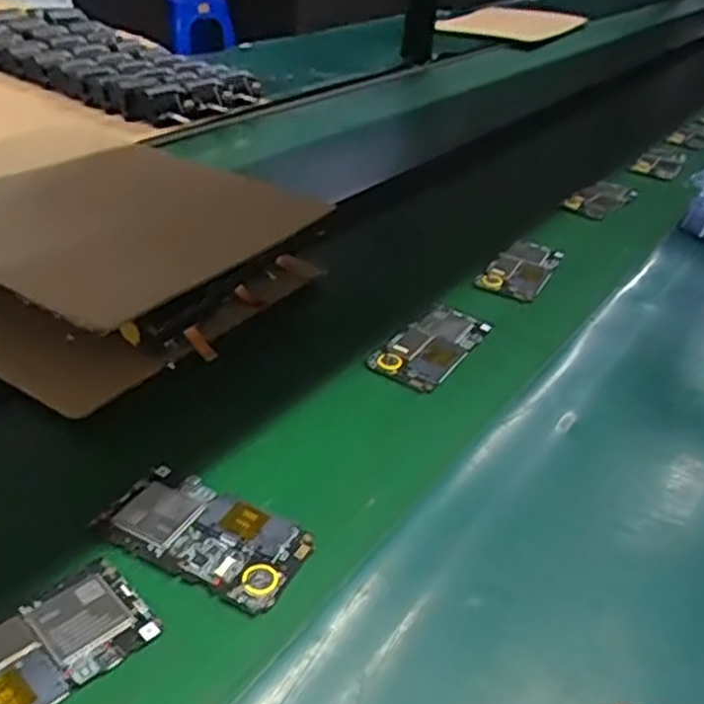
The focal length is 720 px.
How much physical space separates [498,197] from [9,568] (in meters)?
1.020

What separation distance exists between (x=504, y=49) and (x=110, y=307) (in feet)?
3.631

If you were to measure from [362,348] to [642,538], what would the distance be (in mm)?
367

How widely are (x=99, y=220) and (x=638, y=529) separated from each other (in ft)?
2.069

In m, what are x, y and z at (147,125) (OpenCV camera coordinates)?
(-0.284, -0.315, 1.035)

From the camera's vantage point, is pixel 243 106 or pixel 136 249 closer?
pixel 136 249

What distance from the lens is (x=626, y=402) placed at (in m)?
0.586

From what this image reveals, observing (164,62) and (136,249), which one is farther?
(164,62)

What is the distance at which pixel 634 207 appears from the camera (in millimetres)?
940

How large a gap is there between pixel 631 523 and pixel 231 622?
0.269 meters

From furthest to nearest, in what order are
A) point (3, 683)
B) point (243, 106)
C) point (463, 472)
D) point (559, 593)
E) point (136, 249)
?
1. point (243, 106)
2. point (136, 249)
3. point (463, 472)
4. point (559, 593)
5. point (3, 683)

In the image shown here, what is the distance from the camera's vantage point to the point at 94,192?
787 mm

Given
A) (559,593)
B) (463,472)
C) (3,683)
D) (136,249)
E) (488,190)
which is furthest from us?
(488,190)

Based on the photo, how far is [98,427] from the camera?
0.607 metres

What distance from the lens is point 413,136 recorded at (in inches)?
47.32

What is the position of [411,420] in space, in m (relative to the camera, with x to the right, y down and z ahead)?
(0.046, 0.053, 0.551)

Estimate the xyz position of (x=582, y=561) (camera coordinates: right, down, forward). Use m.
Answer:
(0.146, 0.133, 0.441)

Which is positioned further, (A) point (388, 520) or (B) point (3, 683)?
(A) point (388, 520)

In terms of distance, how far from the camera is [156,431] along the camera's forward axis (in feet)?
2.018

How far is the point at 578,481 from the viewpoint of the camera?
493 mm

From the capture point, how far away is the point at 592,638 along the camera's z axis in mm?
403

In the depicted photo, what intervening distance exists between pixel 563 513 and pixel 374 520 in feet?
0.415

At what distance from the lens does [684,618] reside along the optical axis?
0.421 m
